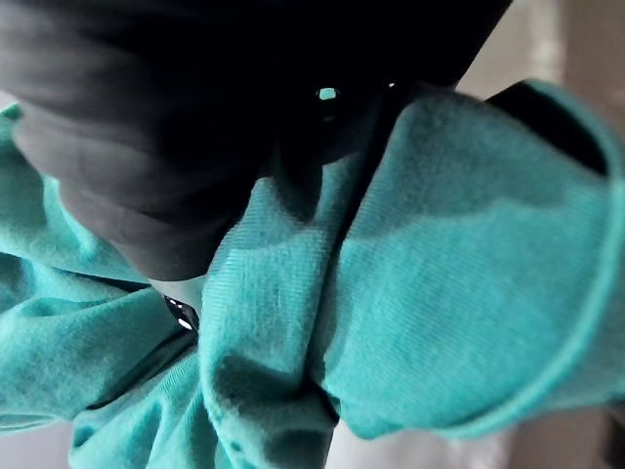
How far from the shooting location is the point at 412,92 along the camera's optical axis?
0.050 metres

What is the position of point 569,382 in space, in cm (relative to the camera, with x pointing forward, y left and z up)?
(4.4, -4.0, -2.0)

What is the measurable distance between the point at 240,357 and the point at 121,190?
0.039 m

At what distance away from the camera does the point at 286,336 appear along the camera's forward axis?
0.184ft

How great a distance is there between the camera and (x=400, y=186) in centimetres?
4.9

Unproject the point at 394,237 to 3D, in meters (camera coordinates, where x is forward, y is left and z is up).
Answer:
(0.050, -0.015, 0.001)

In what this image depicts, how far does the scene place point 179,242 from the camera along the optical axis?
0.061 metres

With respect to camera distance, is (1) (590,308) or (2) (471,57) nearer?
(1) (590,308)

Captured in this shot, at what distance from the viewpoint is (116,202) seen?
0.057m

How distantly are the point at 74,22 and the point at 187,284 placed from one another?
5.2cm

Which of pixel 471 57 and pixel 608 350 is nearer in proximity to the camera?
pixel 608 350

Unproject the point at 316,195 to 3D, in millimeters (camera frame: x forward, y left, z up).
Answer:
(54, -2, 9)

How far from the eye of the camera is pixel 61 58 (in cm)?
3.6

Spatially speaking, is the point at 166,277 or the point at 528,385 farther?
the point at 166,277

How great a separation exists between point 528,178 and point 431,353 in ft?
0.102

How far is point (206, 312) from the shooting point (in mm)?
61

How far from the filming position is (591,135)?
4.7 cm

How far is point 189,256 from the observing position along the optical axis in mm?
64

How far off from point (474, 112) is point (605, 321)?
36mm

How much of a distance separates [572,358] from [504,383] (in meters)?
0.010

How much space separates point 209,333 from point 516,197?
2.37 inches
